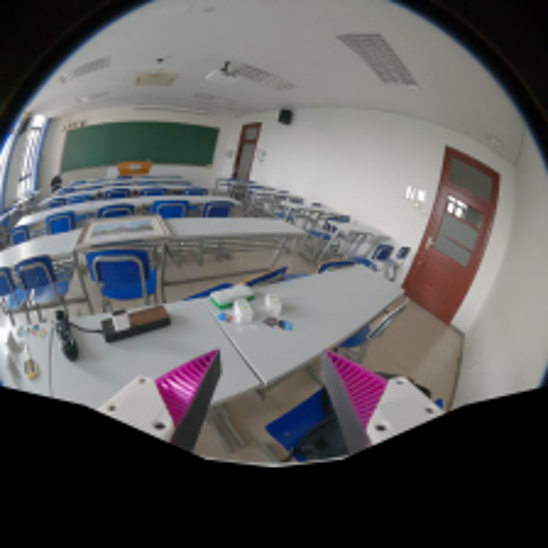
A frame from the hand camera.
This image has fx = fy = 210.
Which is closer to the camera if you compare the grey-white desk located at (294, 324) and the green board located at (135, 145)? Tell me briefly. I'd say the grey-white desk.
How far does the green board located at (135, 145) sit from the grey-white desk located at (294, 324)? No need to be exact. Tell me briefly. About 7.0 m apart.
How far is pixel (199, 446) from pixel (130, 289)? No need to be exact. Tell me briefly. Roughly 1.0 m in a straight line.
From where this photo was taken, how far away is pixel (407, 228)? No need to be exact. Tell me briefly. 3.1 m.
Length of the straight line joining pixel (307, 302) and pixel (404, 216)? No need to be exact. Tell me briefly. approx 3.2 m
